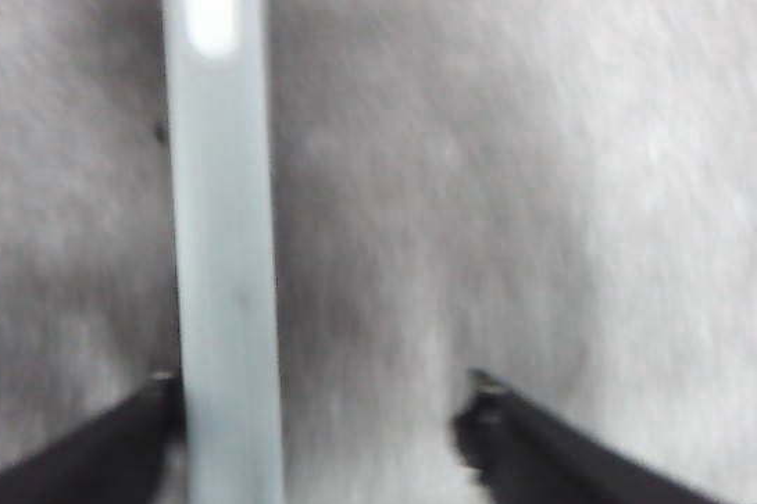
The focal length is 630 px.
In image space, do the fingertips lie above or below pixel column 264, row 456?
above
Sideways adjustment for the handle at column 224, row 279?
left 19 mm
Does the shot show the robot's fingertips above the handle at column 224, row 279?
no
